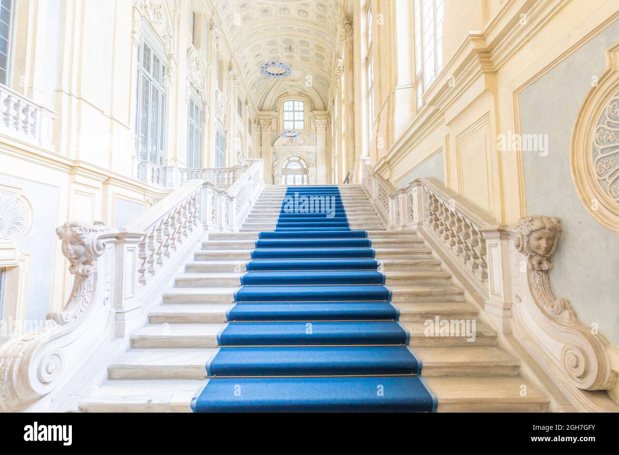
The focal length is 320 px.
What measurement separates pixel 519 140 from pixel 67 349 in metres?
4.00

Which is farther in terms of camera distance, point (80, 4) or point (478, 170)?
point (80, 4)

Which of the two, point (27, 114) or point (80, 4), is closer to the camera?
point (27, 114)

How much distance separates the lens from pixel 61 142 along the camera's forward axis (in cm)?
570

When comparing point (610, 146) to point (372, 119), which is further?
point (372, 119)

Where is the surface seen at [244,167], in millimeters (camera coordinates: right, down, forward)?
(-2067, -1915, 10109)

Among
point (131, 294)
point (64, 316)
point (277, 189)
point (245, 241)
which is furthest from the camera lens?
point (277, 189)

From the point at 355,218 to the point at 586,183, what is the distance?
15.1ft

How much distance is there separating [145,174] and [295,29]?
15.2 metres

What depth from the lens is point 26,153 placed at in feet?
15.6

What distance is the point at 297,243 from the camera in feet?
16.2

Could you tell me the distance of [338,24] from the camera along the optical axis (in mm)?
17312

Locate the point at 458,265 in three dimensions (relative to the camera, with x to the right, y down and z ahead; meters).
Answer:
(1.72, 0.44, 3.67)

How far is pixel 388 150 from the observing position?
7.68 metres

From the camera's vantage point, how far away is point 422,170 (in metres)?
5.54

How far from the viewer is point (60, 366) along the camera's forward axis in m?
2.24

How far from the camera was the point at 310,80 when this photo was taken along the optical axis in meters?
23.0

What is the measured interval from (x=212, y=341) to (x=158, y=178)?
26.1ft

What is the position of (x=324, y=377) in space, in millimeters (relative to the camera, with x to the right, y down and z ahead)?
(120, 1201, 2541)

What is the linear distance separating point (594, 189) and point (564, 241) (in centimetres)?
42

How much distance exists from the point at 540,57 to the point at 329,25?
18.5m

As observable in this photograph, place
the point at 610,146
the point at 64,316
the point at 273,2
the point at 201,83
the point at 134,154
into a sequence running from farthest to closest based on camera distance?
the point at 273,2, the point at 201,83, the point at 134,154, the point at 64,316, the point at 610,146

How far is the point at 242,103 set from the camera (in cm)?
2186
